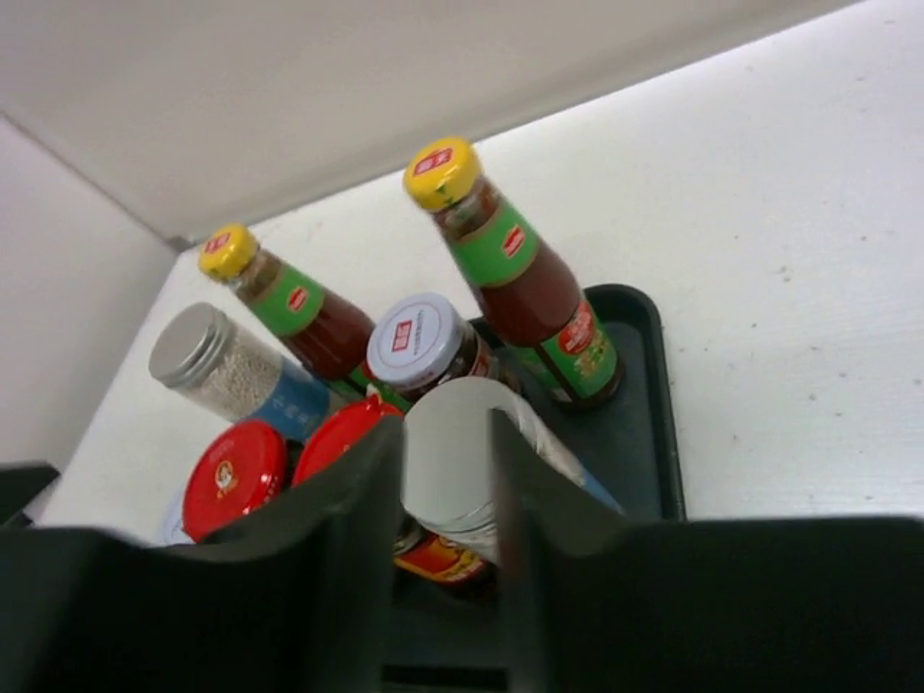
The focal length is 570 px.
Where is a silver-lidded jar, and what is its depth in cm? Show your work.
Pixel: (207, 357)
Endpoints: (218, 415), (268, 345)
Span in pixels = sqrt((268 - 218)^2 + (415 - 345)^2) = 86 px
Physical span: about 5.5 cm
Depth = focal length * physical span / span in pixels = 570 * 5.5 / 86 = 36.5 cm
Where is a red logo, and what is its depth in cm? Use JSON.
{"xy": [438, 158], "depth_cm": 23.5}
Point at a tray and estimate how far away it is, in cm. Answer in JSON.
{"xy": [443, 638], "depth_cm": 32.4}
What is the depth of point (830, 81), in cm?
39.7
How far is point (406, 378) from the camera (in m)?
0.32
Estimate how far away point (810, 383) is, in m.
0.30
